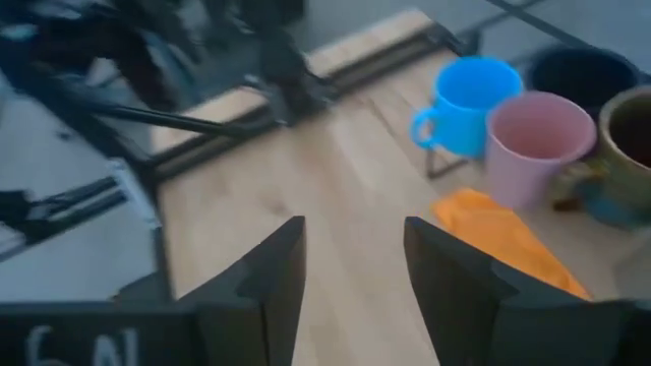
Euclidean the surface at (271, 323)–the surface at (296, 167) = 591 mm
the surface at (478, 260) z distance from camera = 76 mm
direct distance the surface at (367, 292)–the surface at (478, 260) = 444 mm
